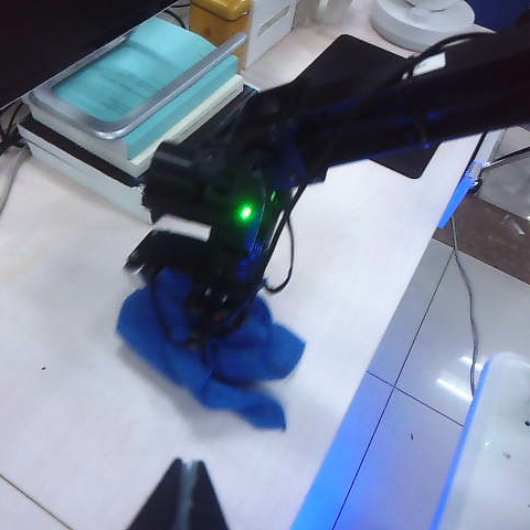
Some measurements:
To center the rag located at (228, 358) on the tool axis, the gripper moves 0.3 centimetres left and 24.8 centimetres down.
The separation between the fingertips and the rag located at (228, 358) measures 41.6 centimetres.
